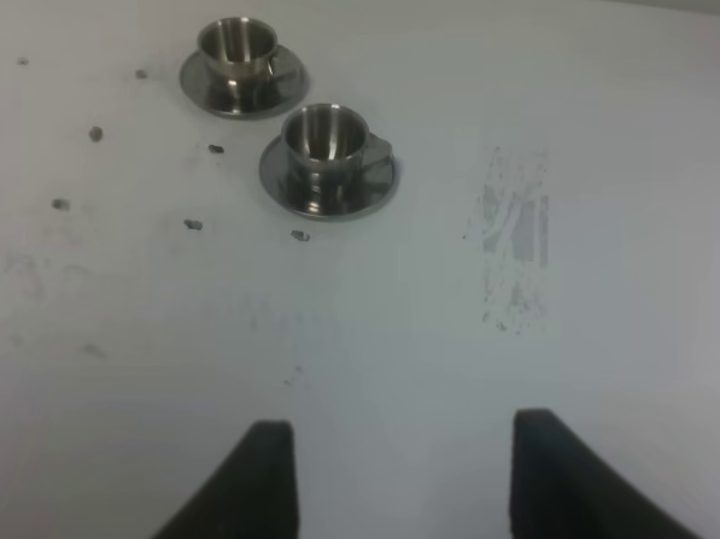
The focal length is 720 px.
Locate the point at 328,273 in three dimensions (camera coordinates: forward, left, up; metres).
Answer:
(0.460, 0.020, -0.002)

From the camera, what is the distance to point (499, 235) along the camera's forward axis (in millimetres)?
486

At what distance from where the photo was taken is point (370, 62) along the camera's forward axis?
0.605 meters

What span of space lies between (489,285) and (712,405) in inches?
5.60

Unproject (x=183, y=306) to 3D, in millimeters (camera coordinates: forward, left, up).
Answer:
(438, 106, -22)

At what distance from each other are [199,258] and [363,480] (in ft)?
0.585

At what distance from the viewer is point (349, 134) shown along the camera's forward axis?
1.623 ft

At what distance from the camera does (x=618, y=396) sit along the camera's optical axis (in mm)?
412

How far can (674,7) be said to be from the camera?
0.690m

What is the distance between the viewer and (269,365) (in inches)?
16.31

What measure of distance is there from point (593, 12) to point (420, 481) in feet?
1.599

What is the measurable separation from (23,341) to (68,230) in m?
0.085

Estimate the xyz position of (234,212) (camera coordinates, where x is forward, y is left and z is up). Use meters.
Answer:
(0.489, 0.084, 0.038)

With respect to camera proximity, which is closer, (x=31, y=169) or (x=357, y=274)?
(x=357, y=274)

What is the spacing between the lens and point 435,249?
47.6cm

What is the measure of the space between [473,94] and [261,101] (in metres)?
0.169

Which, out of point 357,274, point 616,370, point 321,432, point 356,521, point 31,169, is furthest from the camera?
point 31,169

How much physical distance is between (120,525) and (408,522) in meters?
0.139

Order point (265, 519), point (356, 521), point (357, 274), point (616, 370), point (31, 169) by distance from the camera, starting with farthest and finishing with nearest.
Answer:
point (31, 169), point (357, 274), point (616, 370), point (356, 521), point (265, 519)

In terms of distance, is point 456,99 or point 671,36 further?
point 671,36

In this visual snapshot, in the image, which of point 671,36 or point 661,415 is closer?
point 661,415

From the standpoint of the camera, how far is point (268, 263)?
18.21 inches

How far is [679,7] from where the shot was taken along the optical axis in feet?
2.264
